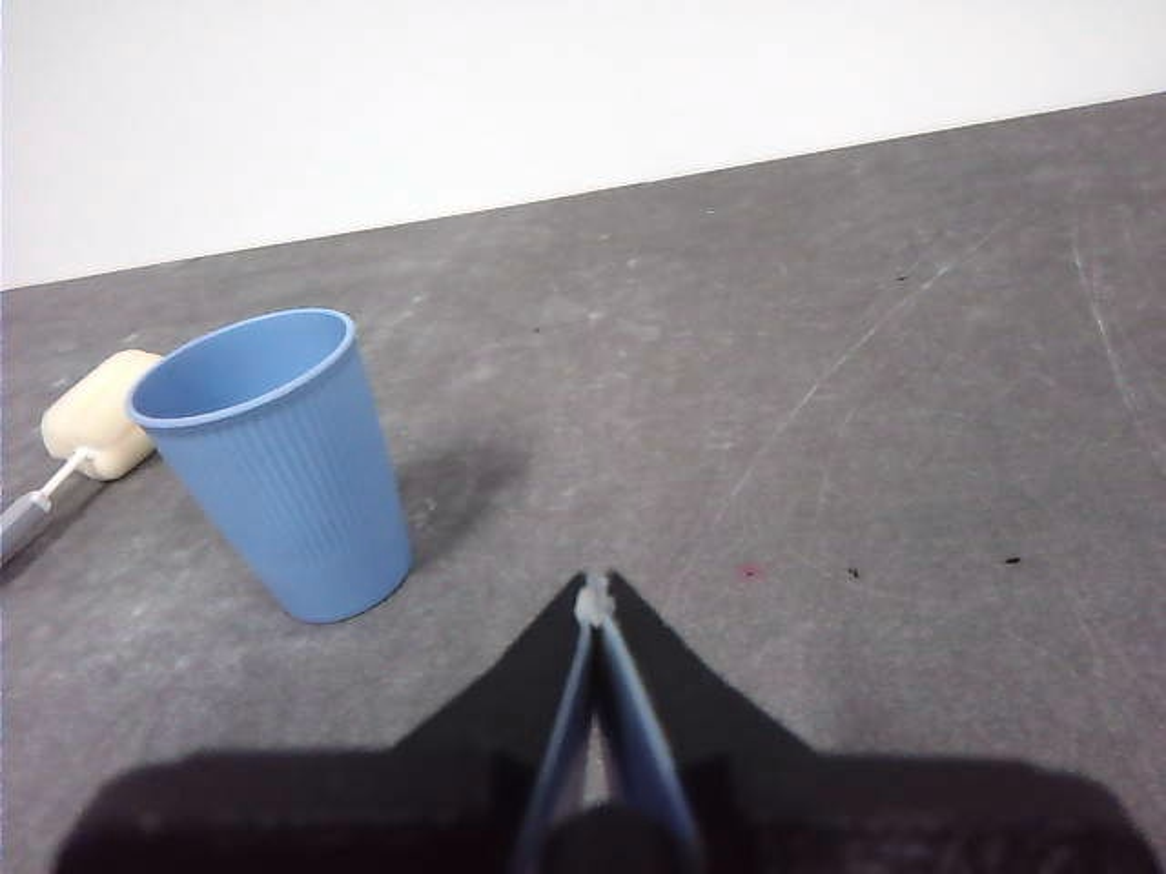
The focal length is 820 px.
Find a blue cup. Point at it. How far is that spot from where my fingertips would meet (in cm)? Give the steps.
Where the fingertips would meet: at (596, 592), depth: about 13.4 cm
Blue cup: at (257, 410), depth: about 26.1 cm
Ahead = object depth - fingertip depth = 26.1 - 13.4 = 12.7 cm
Right of the fingertips: about -10.8 cm
Down from the fingertips: about -3.3 cm
Distance = sqrt(ahead^2 + right^2 + down^2) = sqrt(12.7^2 + (-10.8)^2 + (-3.3)^2) = 17.0 cm
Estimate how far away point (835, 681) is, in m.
0.257
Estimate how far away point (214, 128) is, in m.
0.767
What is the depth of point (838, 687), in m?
0.255
